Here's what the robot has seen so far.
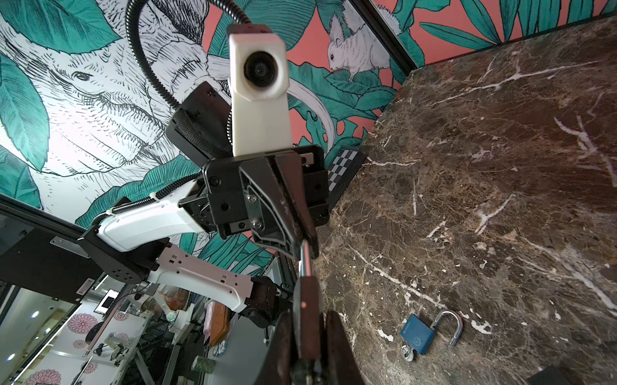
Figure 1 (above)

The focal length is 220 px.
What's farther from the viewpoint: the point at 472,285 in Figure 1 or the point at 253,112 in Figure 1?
The point at 472,285 in Figure 1.
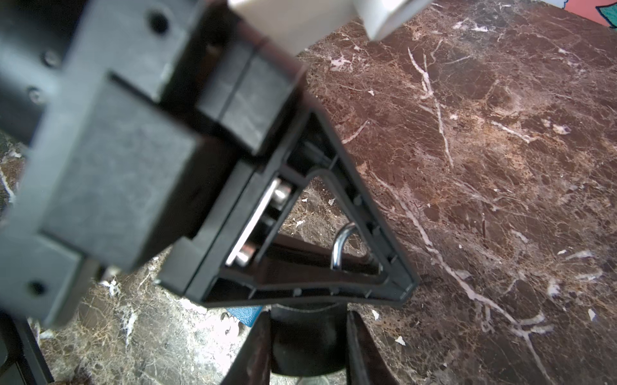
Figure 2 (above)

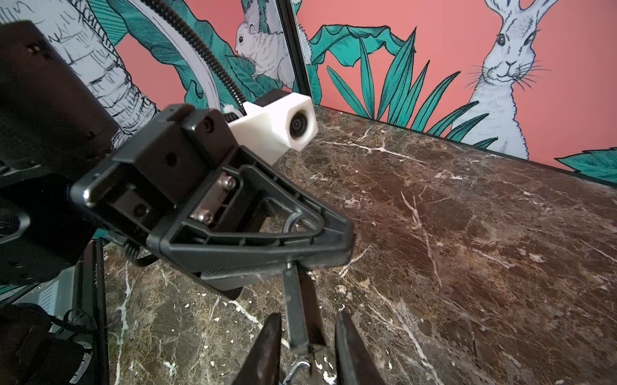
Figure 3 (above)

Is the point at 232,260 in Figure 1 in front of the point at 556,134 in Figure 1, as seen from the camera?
No.
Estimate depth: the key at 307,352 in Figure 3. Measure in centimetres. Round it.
8cm.
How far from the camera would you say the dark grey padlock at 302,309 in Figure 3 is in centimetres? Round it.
8cm.
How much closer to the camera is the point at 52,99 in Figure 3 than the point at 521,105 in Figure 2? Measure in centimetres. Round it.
14cm.
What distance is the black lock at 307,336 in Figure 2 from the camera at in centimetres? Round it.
8cm.
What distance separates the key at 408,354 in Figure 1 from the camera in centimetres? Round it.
31cm.
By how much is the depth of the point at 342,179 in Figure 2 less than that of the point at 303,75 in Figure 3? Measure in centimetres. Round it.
66cm.
